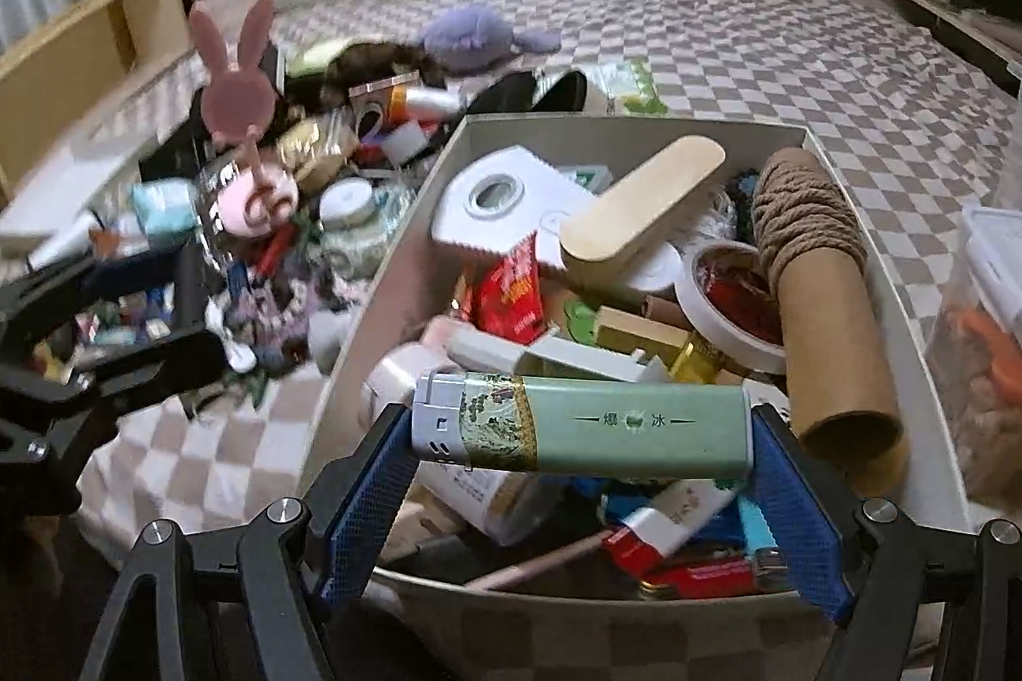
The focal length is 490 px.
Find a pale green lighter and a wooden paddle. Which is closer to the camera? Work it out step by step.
Pale green lighter: at (582, 424), depth ≈ 10.1 cm
Wooden paddle: at (644, 197), depth ≈ 25.9 cm
Comparison: 10.1 < 25.9
Closer: pale green lighter
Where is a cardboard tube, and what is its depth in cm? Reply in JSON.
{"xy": [817, 291], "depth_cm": 18.3}
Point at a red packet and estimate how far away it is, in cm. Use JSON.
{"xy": [507, 291], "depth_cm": 24.1}
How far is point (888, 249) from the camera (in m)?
0.389
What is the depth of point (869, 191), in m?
0.453
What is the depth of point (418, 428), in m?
0.102
